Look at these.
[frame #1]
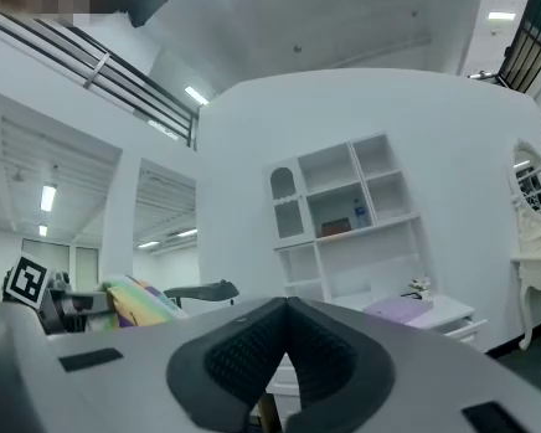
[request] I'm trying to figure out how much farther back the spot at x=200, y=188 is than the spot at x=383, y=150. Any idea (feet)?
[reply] 3.5
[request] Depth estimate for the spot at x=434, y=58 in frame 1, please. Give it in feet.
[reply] 11.2
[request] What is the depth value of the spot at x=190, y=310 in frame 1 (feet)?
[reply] 4.1
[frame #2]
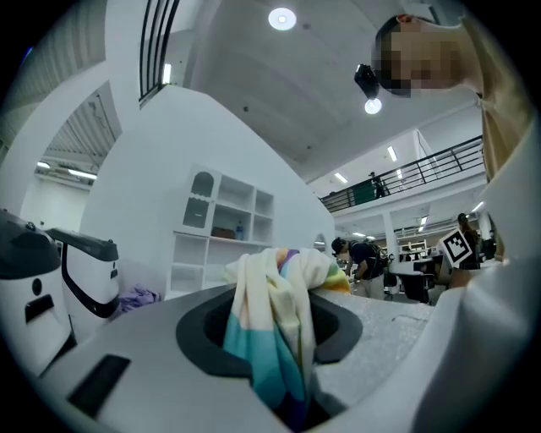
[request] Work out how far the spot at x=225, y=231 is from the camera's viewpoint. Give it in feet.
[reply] 4.1
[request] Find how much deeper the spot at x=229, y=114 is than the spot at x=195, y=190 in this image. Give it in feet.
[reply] 2.7
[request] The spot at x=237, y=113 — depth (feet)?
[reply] 13.9
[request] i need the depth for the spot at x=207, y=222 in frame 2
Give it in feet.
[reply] 3.5
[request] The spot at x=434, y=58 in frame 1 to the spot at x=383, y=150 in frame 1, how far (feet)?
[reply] 21.0
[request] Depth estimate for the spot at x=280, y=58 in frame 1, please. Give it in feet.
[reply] 13.8
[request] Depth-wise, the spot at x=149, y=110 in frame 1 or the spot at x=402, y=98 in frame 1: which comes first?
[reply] spot at x=402, y=98 in frame 1
